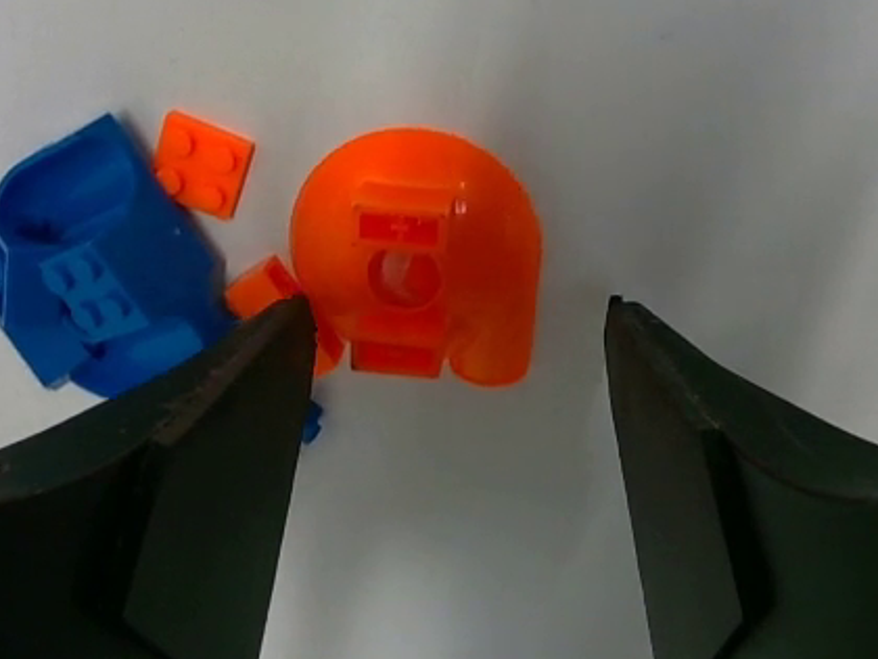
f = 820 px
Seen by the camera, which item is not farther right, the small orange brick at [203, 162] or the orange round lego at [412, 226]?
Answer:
the small orange brick
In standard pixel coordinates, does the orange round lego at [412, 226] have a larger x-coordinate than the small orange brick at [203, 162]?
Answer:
yes
